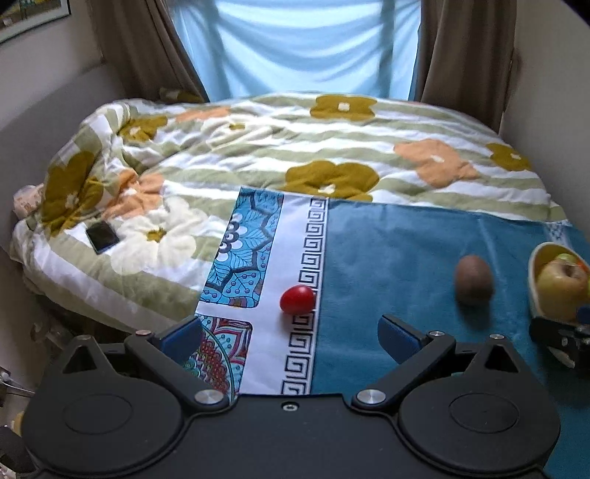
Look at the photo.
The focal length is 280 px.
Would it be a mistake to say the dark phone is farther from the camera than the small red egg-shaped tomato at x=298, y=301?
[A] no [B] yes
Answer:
[A] no
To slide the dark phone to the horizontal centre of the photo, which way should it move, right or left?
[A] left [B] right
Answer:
[B] right
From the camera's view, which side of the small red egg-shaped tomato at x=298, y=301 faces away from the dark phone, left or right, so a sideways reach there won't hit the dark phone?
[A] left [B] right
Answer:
[B] right
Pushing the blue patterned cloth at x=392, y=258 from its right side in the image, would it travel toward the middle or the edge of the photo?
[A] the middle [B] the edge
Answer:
[A] the middle
